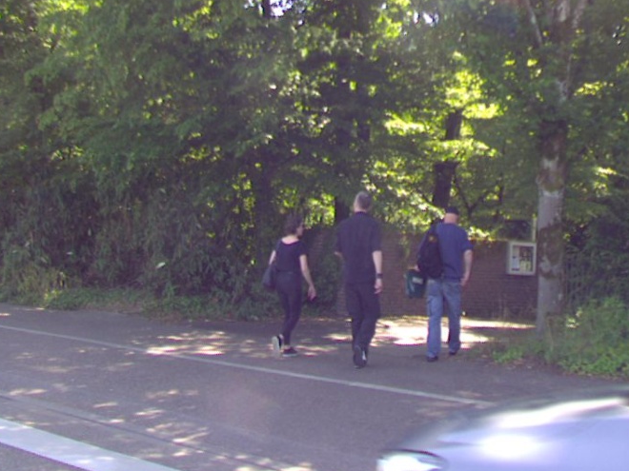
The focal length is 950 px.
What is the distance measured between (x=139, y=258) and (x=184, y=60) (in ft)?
15.6

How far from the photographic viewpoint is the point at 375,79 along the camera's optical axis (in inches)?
597

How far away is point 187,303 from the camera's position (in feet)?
50.9

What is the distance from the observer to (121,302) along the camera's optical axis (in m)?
16.2

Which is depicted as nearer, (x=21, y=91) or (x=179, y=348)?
(x=179, y=348)

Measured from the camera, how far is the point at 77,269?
19.6 m

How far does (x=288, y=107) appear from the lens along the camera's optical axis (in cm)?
1434

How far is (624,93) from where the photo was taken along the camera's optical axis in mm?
11124

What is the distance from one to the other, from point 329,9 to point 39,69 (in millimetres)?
5129

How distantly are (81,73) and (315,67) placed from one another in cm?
407

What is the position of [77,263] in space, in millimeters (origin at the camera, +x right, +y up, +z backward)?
(-4671, -519, -18964)

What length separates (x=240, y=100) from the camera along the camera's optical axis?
579 inches

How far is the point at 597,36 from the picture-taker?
12.4m

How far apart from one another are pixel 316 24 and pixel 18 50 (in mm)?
7214

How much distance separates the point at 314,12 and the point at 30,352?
7171 mm

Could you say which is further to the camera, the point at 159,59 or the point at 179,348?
the point at 159,59

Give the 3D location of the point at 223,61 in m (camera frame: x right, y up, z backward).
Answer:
(-1.55, 2.90, -16.17)

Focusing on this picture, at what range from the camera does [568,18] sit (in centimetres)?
1114

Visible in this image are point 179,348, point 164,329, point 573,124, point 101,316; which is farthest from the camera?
point 101,316

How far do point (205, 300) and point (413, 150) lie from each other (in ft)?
18.0

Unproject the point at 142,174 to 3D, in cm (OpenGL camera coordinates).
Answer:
(-283, 98, -1576)

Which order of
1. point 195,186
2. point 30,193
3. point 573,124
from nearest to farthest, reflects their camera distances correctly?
1. point 573,124
2. point 195,186
3. point 30,193
